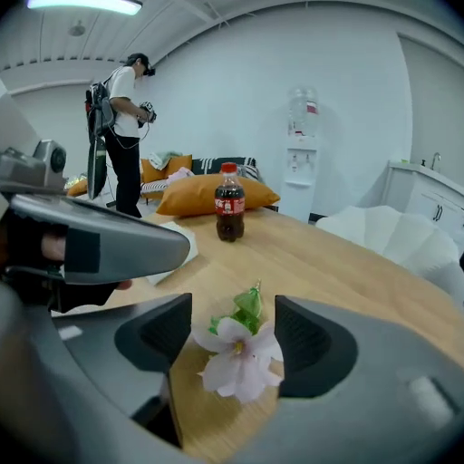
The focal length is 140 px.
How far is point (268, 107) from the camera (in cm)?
113.3
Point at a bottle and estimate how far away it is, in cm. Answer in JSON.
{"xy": [230, 202], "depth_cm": 24.4}
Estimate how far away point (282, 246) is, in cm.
27.4
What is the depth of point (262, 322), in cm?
14.3
